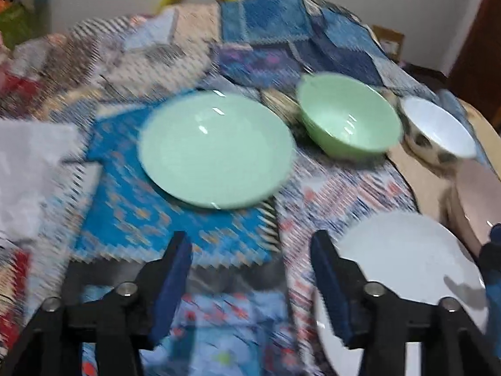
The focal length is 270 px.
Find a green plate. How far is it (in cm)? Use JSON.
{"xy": [213, 149], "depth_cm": 32.5}
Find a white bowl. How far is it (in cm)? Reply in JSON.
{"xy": [458, 145], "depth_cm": 35.3}
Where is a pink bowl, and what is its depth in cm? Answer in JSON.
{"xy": [480, 202], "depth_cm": 28.4}
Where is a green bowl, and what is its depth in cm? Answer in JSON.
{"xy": [350, 121], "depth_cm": 37.5}
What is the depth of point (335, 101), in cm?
37.2
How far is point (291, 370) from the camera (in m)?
0.171
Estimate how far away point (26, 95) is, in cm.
57.0
